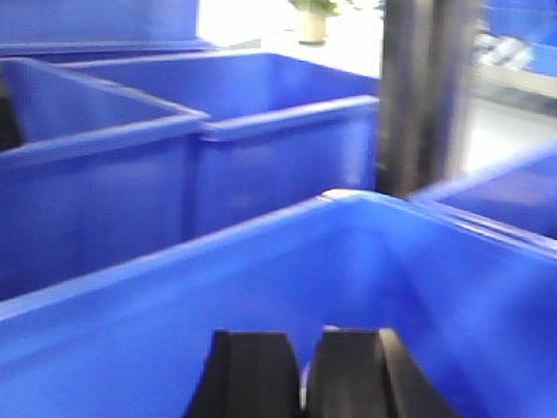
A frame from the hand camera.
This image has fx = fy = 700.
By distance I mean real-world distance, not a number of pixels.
**Question:** How far do you reckon the point at (419, 93) is from the point at (100, 157)?
**Answer:** 15.5 inches

**Question:** If I'm looking through this camera, how far away is the point at (458, 410)?
**Answer:** 22.8 inches

**Question:** Do you think the point at (327, 254) or the point at (419, 93) is closer to the camera?
**Answer:** the point at (327, 254)

